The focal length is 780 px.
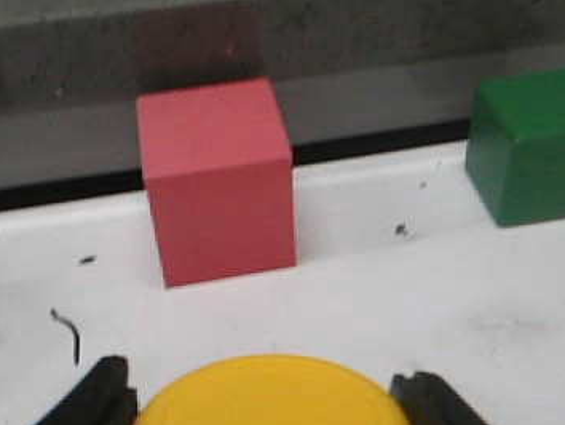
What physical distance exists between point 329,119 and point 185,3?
0.09 metres

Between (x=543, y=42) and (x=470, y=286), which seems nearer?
(x=470, y=286)

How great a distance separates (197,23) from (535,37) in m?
0.16

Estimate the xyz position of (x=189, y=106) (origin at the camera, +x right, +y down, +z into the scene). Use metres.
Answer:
(-0.041, -0.046, 0.343)

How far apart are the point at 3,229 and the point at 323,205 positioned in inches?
6.11

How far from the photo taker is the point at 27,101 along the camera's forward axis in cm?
35.9

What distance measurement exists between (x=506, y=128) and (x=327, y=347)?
0.12 metres

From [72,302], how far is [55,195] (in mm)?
81

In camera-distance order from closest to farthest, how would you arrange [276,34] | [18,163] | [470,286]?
[470,286] → [276,34] → [18,163]

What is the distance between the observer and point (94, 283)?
0.35 metres

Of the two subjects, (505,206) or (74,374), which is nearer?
(74,374)

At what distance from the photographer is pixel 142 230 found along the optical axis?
1.228 feet

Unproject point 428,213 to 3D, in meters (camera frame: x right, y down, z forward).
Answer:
(0.070, 0.000, 0.374)

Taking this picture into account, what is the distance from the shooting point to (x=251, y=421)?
0.10 meters

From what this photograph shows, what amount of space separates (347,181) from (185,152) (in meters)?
0.11

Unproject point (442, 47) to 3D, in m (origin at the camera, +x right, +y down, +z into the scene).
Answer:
(0.076, -0.078, 0.378)

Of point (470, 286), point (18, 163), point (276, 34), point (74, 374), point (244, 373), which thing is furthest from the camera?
point (18, 163)

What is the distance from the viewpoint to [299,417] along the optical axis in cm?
10.2

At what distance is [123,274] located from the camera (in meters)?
0.35

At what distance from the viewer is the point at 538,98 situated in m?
0.35

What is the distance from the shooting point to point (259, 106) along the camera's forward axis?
34.0 cm

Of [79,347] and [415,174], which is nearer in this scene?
[79,347]

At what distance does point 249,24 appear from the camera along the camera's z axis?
35.3 cm
